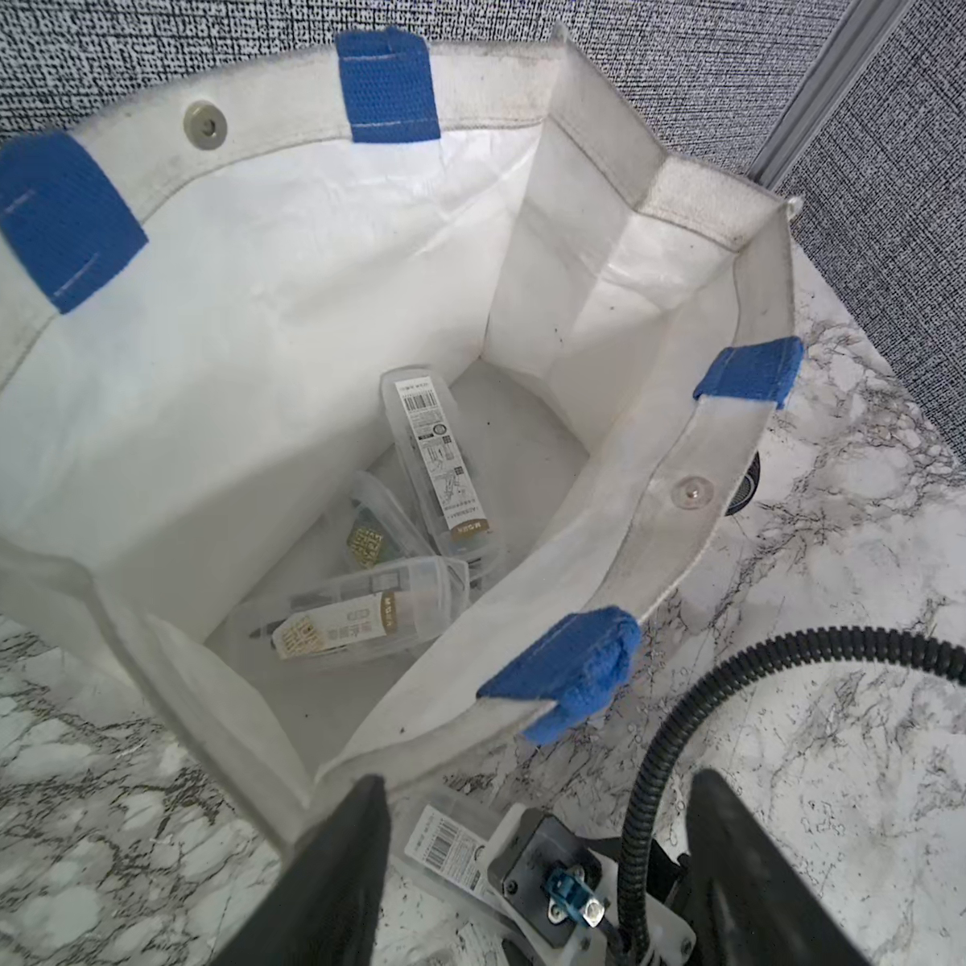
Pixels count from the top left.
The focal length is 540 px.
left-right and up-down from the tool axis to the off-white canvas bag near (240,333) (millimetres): left: 133 / up: 37
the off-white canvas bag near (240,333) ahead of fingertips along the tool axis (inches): 7.5
